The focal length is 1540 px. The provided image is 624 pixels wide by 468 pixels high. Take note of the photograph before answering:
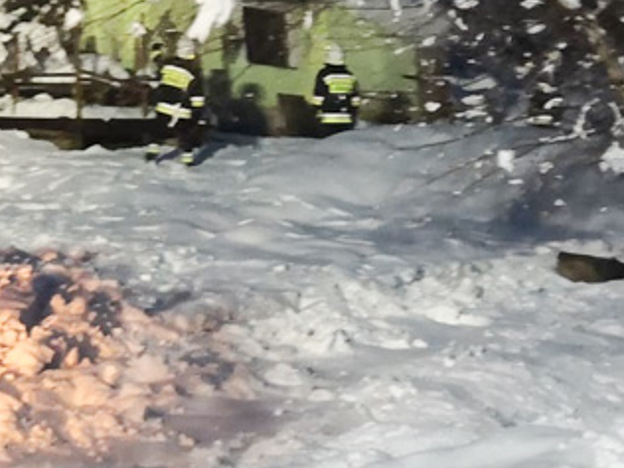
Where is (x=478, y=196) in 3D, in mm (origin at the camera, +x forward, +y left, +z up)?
(18257, -1919, 446)

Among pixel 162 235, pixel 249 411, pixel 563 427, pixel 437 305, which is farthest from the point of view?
pixel 162 235

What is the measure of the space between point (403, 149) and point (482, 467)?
11.3 m

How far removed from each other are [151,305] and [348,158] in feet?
25.6

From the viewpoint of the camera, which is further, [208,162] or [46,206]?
[208,162]

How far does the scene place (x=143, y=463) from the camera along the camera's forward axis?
8241 millimetres

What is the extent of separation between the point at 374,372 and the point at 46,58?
12511 millimetres

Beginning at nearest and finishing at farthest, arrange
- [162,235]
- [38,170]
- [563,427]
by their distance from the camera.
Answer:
1. [563,427]
2. [162,235]
3. [38,170]

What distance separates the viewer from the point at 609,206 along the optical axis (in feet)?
54.9

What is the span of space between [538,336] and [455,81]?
191 centimetres

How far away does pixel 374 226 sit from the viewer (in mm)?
16852

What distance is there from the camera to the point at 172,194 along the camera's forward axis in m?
18.0

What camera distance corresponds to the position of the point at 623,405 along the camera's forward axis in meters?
9.35

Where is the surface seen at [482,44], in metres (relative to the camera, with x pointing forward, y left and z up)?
(9.94, -1.08, 1.21)

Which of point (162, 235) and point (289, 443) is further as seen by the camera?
point (162, 235)

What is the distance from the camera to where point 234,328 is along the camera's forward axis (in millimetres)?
11445

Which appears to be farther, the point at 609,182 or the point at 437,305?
the point at 609,182

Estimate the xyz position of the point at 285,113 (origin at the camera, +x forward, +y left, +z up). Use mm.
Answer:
(27411, 470, 2132)

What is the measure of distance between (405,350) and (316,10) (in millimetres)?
3402

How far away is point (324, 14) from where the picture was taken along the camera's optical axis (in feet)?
28.1

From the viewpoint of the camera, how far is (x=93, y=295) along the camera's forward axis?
492 inches

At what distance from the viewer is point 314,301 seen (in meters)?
12.1

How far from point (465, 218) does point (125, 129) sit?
603 cm
